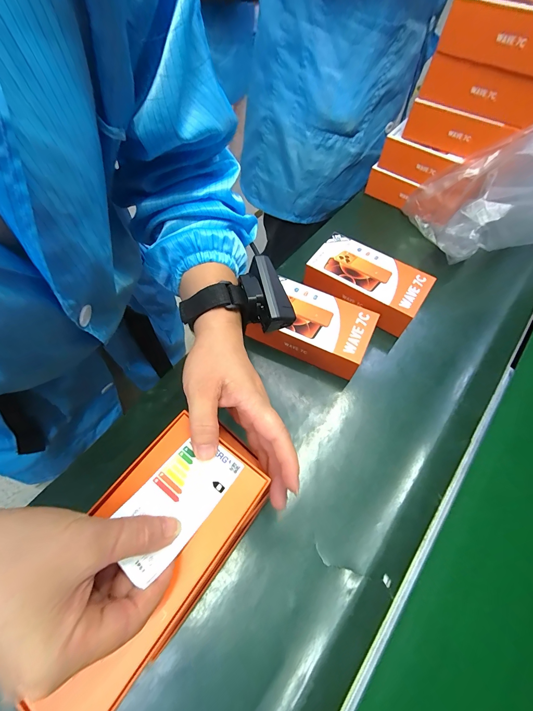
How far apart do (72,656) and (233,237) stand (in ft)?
0.978

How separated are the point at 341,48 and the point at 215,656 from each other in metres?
0.889

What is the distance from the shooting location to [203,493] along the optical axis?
0.218 meters

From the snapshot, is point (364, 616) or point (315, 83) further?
point (315, 83)

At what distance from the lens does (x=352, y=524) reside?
14.07 inches

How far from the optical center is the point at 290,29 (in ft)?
1.789

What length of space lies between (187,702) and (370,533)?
0.241m

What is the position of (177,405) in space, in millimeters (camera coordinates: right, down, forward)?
(-128, 72, 433)

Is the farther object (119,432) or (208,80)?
(119,432)

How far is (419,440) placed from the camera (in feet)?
1.314

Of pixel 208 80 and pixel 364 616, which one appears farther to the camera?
pixel 364 616

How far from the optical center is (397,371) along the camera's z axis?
45.6 centimetres

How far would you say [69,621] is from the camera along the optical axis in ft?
0.452

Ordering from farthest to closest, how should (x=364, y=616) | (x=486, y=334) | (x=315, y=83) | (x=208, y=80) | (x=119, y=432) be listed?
(x=315, y=83)
(x=486, y=334)
(x=119, y=432)
(x=364, y=616)
(x=208, y=80)

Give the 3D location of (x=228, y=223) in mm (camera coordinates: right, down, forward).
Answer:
(-36, -125, 285)

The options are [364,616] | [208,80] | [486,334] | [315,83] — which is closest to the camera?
[208,80]

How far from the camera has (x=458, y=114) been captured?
1.591ft

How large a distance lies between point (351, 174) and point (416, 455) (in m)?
0.638

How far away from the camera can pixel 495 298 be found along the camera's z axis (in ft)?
1.740

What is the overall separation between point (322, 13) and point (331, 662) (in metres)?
0.903

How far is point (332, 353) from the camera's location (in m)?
0.405

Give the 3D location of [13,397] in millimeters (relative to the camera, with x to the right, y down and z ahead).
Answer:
(-290, 48, 345)

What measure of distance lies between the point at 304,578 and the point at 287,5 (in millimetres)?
883
